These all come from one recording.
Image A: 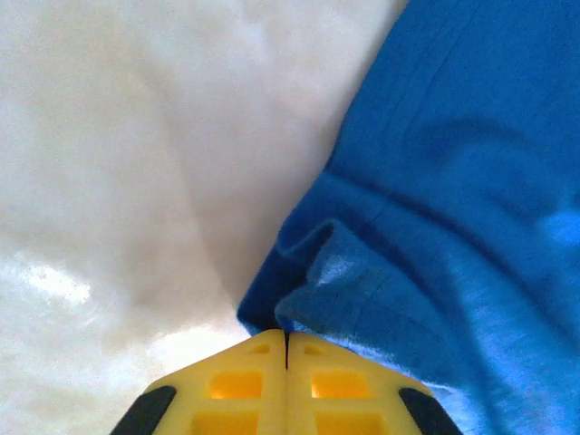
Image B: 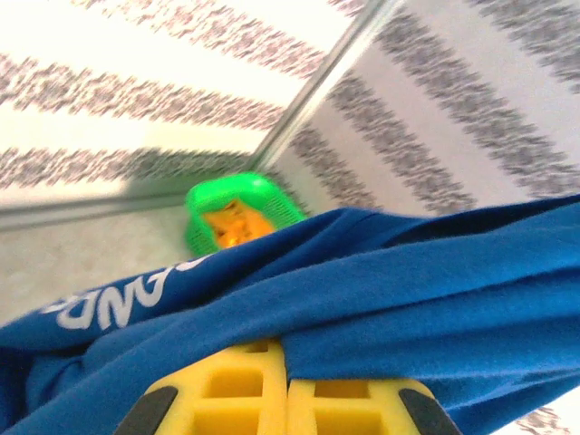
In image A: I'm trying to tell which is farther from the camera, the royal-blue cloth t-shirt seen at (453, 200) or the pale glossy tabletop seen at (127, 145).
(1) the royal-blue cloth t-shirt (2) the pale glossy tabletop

1

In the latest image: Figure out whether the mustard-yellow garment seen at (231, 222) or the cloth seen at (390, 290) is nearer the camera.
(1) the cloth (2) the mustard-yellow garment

1

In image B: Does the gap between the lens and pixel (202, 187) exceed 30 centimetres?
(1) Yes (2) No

1

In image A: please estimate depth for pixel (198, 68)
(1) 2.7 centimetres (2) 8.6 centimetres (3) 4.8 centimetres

2

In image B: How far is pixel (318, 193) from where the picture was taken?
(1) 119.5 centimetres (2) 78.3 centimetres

2

